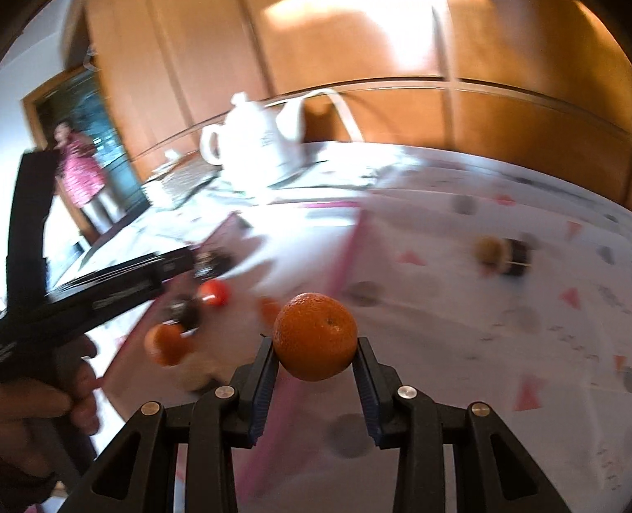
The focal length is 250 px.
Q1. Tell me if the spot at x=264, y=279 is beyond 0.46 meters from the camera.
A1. no

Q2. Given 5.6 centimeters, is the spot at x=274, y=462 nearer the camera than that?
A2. no

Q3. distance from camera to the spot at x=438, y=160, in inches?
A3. 15.0 inches

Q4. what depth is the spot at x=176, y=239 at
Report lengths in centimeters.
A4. 41.1 centimeters

